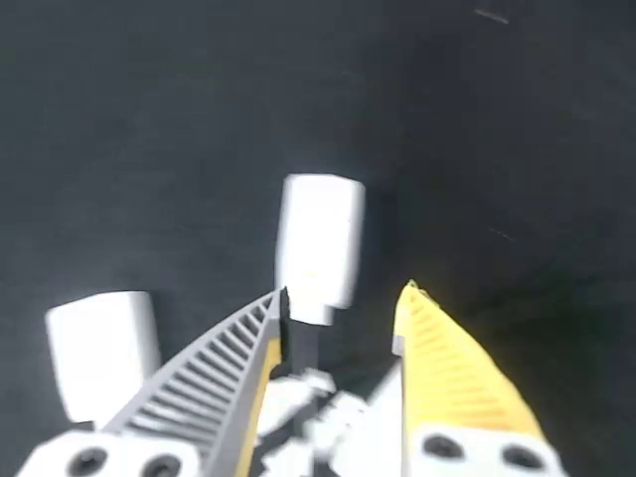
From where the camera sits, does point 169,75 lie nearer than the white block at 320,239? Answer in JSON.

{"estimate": false}

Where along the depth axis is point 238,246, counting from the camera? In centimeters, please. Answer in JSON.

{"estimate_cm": 21.1}

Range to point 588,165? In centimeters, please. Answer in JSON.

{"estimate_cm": 19.3}

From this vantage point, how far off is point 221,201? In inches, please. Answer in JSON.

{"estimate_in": 8.5}

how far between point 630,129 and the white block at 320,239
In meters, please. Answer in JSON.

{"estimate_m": 0.141}

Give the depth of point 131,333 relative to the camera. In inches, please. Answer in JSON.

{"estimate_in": 7.6}

